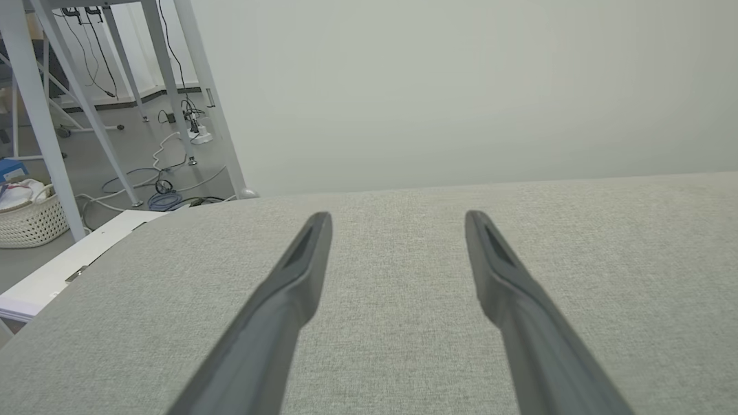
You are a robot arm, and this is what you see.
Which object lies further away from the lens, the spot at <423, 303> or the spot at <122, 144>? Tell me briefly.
The spot at <122, 144> is further.
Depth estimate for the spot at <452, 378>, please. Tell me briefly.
About 20.8 centimeters.
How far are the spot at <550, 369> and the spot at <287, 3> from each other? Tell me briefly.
61.2 centimeters or so.
